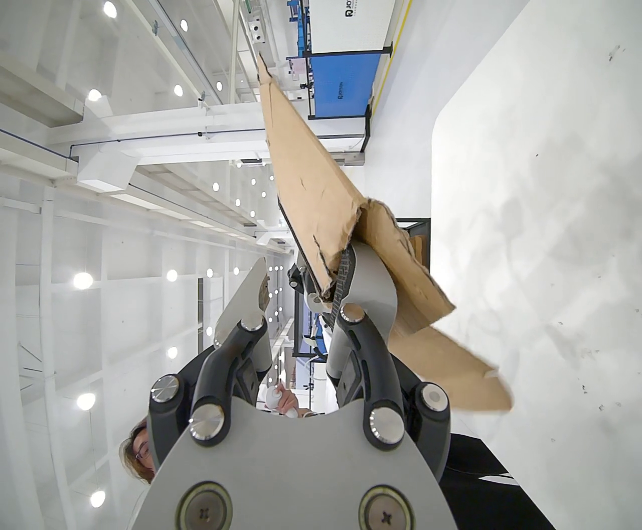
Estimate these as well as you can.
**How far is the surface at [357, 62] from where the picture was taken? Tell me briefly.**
The z-distance from the camera to the surface at [357, 62] is 318 centimetres.

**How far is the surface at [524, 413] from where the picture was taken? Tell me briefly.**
The z-distance from the camera to the surface at [524, 413] is 27 centimetres.

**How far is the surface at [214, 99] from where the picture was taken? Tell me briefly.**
The z-distance from the camera to the surface at [214, 99] is 425 centimetres.

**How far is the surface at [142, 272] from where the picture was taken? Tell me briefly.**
The z-distance from the camera to the surface at [142, 272] is 360 centimetres.

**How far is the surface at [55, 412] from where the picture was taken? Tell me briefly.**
The z-distance from the camera to the surface at [55, 412] is 242 centimetres.

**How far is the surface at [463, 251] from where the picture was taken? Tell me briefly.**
The z-distance from the camera to the surface at [463, 251] is 41 centimetres.

